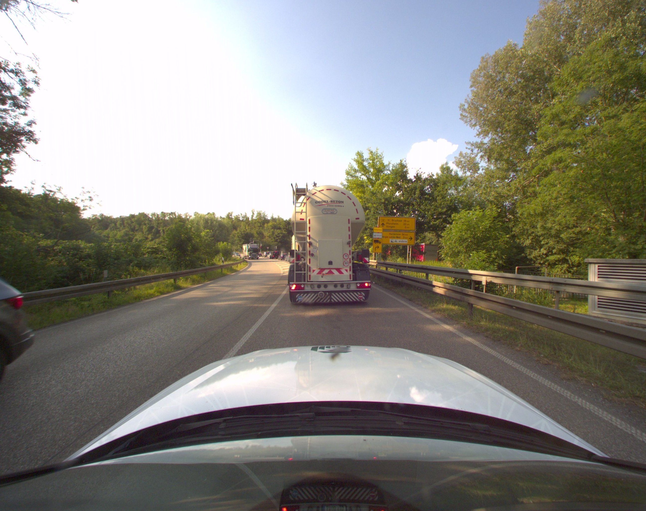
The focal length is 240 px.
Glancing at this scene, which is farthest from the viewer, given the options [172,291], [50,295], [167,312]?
[172,291]

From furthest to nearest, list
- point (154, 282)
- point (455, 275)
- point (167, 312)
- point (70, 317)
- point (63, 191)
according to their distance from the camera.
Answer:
point (63, 191)
point (154, 282)
point (455, 275)
point (167, 312)
point (70, 317)

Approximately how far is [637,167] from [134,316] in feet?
50.7

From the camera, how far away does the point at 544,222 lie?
78.9 ft

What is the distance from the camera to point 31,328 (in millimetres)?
3008

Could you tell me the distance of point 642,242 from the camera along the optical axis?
7.71 metres

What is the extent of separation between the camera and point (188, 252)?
18611 millimetres

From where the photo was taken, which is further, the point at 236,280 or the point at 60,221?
the point at 60,221

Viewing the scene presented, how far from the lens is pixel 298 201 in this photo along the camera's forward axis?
773 cm

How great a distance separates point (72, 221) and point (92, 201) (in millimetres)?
2267

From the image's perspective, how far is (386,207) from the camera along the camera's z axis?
23.4 meters

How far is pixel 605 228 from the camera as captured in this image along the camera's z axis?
28.2 ft

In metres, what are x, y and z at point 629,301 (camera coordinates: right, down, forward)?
(7.70, 1.19, 6.16)

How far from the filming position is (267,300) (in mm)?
8170

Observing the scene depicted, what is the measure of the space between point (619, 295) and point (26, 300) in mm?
10099

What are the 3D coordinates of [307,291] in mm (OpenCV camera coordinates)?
(-592, 1094, 7174)

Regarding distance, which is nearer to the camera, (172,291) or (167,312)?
(167,312)

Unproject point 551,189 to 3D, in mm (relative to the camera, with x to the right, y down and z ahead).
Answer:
(15410, -4368, 16601)

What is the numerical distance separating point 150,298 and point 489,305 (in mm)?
10820

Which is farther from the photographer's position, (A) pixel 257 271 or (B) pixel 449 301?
(A) pixel 257 271

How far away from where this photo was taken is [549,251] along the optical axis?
70.4 feet

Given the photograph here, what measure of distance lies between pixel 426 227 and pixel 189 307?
21.2 meters

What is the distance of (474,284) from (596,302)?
2.93 meters
